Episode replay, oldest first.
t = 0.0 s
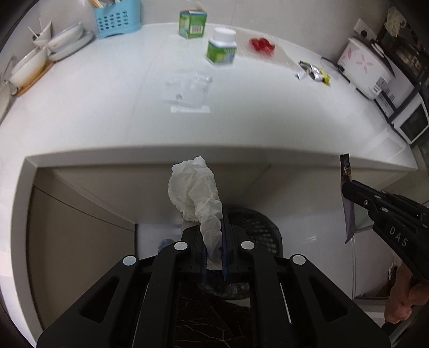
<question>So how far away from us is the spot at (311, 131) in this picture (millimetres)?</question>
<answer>209 mm</answer>
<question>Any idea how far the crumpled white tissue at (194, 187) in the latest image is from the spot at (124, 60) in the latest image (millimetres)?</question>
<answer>313 mm</answer>
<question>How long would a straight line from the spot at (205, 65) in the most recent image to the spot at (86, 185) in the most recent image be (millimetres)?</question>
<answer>347 mm</answer>
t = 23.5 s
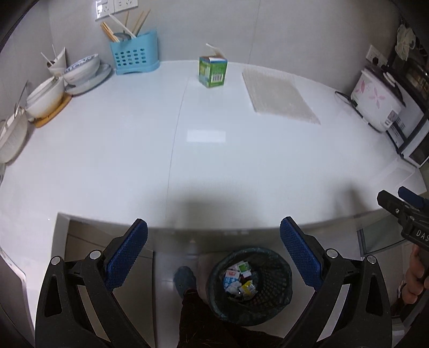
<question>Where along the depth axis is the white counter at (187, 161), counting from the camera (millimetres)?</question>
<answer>252 mm</answer>
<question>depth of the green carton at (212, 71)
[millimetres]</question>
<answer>333 mm</answer>
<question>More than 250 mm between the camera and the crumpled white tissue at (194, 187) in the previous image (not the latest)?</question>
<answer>no</answer>
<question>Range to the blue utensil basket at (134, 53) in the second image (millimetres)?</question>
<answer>360 mm</answer>
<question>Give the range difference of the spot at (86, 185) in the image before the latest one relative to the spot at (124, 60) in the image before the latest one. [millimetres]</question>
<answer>55 mm</answer>
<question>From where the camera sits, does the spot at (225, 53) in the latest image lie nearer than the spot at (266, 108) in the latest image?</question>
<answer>no</answer>
